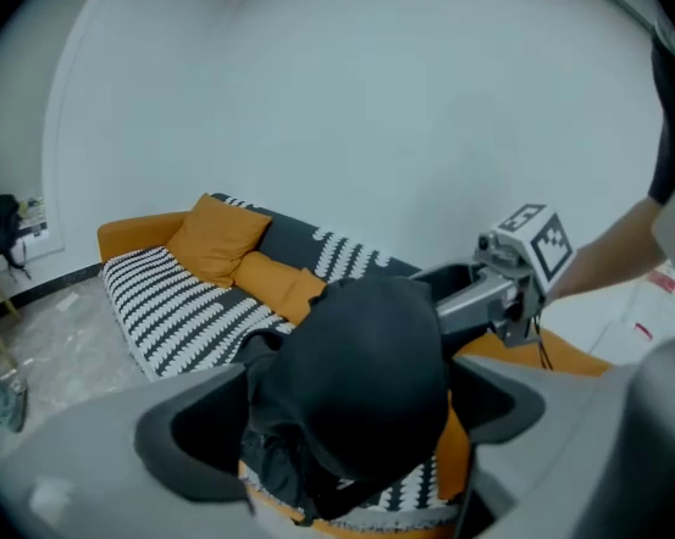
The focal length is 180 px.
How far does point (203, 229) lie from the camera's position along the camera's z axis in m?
0.86

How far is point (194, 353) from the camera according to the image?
0.51 metres

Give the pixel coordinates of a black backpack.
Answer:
(364, 373)

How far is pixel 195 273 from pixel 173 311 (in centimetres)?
23.7

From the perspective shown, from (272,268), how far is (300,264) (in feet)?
0.41

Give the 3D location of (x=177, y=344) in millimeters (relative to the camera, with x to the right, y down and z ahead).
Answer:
(-567, 259, 505)

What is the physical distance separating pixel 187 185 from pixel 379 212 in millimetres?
1522

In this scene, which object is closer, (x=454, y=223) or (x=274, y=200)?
(x=454, y=223)

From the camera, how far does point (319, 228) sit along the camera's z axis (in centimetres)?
85.5

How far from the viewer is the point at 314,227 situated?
2.827 feet

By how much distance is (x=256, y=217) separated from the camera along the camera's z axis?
2.866 ft

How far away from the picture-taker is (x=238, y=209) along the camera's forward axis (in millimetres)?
908

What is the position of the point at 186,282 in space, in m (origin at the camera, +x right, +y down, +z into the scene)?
(-0.739, 0.057, 0.756)

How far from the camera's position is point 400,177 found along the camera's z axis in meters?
0.68

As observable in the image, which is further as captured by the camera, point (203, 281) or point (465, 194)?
point (203, 281)

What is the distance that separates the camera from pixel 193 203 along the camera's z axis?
1.20 meters

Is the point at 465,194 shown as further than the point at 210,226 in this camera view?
No

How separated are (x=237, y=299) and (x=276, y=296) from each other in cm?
21.2
